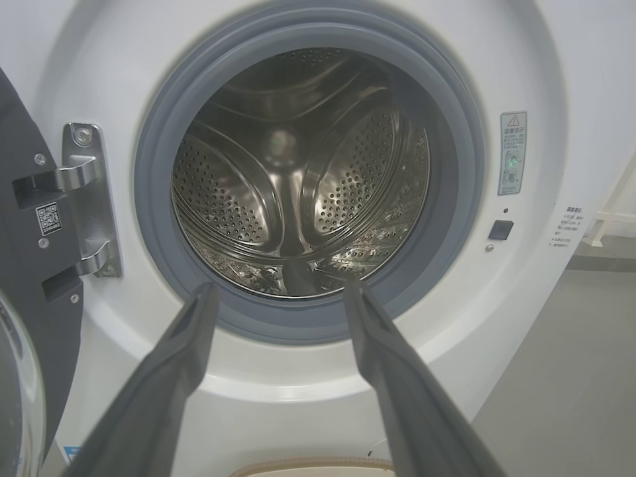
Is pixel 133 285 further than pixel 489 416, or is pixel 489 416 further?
pixel 489 416

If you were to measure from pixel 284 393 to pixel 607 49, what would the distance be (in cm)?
46.5

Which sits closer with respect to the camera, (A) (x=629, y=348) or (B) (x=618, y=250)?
(A) (x=629, y=348)

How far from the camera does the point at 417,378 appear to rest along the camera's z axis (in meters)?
0.08

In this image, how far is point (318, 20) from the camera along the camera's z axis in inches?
9.06

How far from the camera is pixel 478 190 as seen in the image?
1.096ft

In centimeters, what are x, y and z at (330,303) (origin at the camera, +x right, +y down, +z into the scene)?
(1.5, 8.0, 41.2)

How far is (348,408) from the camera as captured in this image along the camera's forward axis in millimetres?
440

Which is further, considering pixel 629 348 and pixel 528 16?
pixel 629 348

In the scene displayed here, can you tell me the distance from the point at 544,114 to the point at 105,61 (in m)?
0.36

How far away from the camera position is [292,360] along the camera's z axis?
400 millimetres

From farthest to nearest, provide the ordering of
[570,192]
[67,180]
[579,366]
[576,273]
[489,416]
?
[576,273]
[579,366]
[489,416]
[570,192]
[67,180]

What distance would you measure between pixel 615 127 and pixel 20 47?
476 mm

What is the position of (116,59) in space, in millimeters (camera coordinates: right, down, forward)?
(-139, -124, 211)

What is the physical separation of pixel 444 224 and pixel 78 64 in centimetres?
34.6

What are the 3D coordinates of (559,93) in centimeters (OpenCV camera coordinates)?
(20.4, -12.3, 28.7)

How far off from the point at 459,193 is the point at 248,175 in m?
0.37

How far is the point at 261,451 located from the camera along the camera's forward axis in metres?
0.45

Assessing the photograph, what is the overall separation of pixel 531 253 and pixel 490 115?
163mm

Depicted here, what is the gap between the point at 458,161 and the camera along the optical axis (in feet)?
1.02

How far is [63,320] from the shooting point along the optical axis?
0.23m

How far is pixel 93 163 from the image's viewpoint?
234 mm

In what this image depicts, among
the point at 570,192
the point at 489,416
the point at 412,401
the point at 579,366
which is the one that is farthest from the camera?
the point at 579,366
